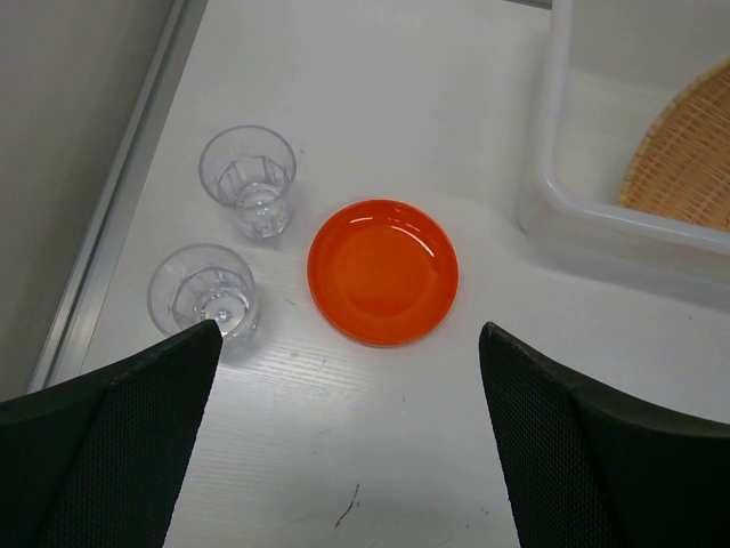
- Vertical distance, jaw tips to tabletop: 29 centimeters.
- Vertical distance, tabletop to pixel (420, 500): 0 centimeters.
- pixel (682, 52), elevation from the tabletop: 4 centimeters.
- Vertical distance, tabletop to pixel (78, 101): 3 centimeters.
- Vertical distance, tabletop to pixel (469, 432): 0 centimeters.
